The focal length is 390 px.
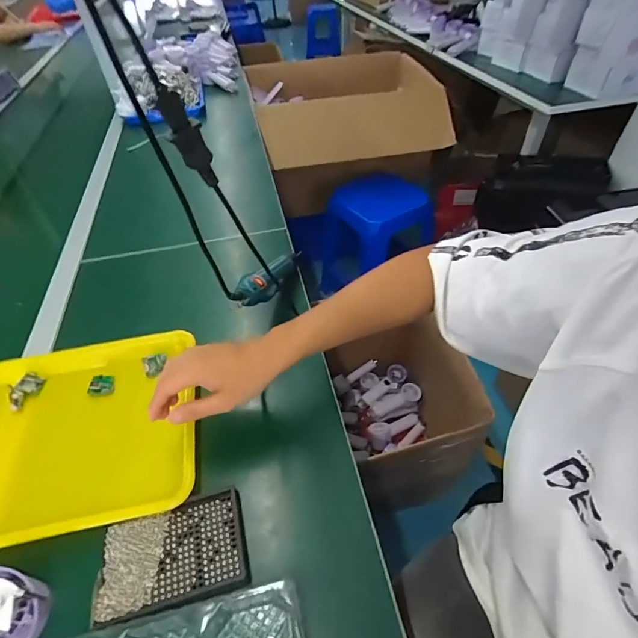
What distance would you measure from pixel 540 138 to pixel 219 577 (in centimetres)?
166.9

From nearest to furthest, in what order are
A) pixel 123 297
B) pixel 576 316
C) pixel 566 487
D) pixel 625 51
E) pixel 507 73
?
pixel 576 316 → pixel 566 487 → pixel 123 297 → pixel 625 51 → pixel 507 73

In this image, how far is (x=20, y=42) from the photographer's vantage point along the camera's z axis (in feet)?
6.207

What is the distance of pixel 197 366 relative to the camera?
402 millimetres

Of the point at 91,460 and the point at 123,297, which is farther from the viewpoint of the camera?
the point at 123,297

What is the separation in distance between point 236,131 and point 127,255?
871mm

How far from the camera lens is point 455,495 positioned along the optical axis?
1103 millimetres

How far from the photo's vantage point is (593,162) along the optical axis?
1215 mm

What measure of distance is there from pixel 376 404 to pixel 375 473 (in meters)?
0.374

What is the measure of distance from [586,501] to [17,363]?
2.173ft

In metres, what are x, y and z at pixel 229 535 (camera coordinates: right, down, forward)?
(-0.091, 0.221, 0.395)

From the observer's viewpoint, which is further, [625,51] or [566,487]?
[625,51]

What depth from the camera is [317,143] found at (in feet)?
4.729

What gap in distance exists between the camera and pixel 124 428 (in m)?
0.519

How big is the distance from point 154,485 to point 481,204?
1.213 meters

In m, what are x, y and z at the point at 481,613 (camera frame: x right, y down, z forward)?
(0.168, 0.303, 0.399)

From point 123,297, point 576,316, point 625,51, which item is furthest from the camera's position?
point 625,51

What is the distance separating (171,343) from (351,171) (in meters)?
0.961

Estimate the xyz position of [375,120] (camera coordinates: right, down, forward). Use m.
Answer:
(0.203, -0.717, 1.401)

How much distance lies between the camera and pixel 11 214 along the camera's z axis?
1343 millimetres

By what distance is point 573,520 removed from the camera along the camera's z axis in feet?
1.014

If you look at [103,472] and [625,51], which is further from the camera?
[625,51]

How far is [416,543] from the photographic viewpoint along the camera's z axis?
1.088m
